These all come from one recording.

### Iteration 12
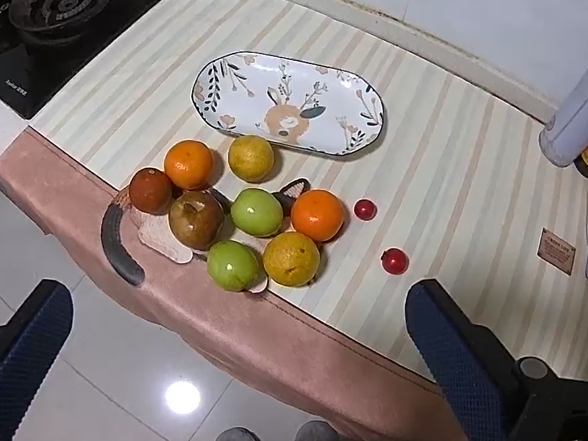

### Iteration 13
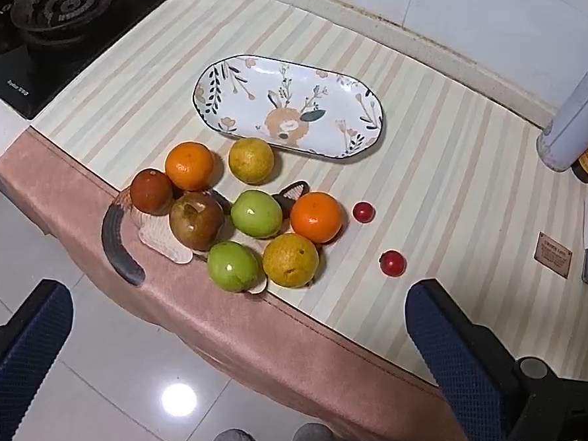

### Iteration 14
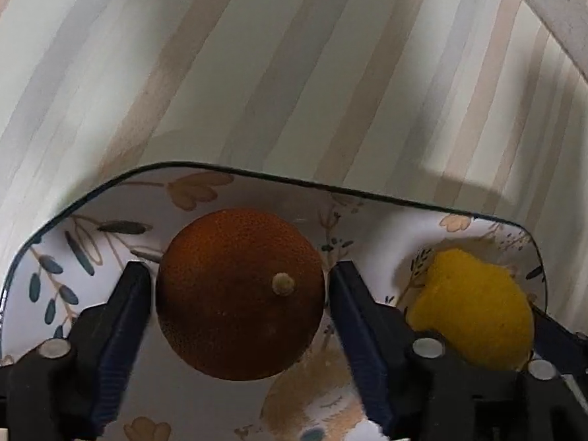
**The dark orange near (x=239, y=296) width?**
Around 4.9 cm

